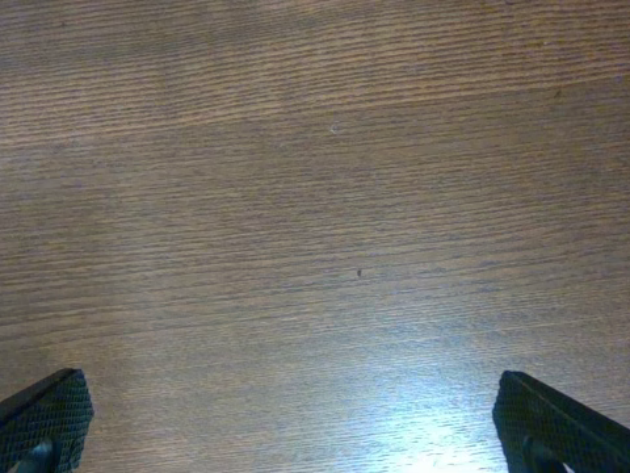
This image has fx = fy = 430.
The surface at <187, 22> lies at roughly 20.8 centimetres from the camera.
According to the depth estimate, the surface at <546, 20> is 22.5 centimetres from the camera.
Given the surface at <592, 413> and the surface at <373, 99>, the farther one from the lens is the surface at <373, 99>.
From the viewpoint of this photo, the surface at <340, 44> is 21.6 centimetres away.
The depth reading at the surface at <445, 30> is 22.1 centimetres.
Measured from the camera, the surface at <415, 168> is 22.6 centimetres away.
